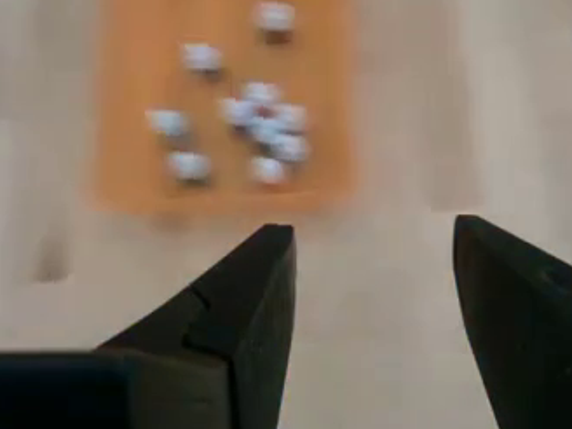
> What side-to-side motion aligns the claw with the white cap at pixel (267, 170)? I need it in centimeters. Answer in JSON. Use signs: + is right.
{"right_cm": -5.4}
> If the hand keeps moving straight where it points, how far until the fingertips are level with the white cap at pixel (267, 170)? I need it in centimeters. Answer in JSON.
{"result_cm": 29.9}
